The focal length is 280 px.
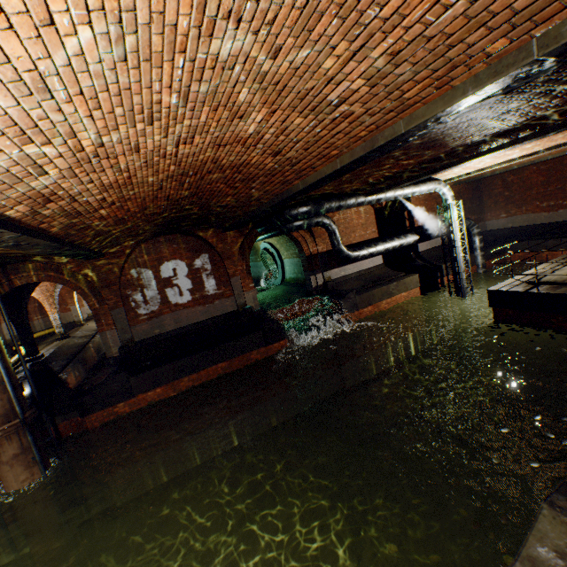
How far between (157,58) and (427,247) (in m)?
19.9

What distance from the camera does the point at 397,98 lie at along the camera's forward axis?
9.34ft

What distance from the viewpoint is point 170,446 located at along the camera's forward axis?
417 inches

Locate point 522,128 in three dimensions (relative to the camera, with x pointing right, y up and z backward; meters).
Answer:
(4.96, 3.23, -5.89)

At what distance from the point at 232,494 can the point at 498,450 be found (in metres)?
9.30

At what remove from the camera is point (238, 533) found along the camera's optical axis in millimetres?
8938

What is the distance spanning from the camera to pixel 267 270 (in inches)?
870

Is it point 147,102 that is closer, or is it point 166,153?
point 147,102

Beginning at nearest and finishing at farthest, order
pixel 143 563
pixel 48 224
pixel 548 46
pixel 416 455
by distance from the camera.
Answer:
pixel 548 46 → pixel 48 224 → pixel 143 563 → pixel 416 455

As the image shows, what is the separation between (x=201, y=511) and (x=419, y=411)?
369 inches

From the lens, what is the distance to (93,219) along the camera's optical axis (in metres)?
5.36

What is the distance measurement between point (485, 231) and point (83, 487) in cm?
2696

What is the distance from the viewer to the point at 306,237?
14984mm

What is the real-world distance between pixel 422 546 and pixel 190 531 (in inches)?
277

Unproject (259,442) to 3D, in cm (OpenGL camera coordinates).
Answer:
(-102, -663, -1182)

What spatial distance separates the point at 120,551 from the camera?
8.94 m

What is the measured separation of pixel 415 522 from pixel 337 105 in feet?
35.4

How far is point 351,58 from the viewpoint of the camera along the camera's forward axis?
227 centimetres

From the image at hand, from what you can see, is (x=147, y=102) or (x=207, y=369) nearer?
(x=147, y=102)

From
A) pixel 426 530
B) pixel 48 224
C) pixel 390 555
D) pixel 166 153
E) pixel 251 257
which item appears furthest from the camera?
pixel 251 257

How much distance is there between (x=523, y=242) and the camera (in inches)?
691

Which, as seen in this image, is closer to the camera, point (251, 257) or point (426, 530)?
point (426, 530)

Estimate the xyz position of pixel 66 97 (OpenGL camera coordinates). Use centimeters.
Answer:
(-152, 130, -198)
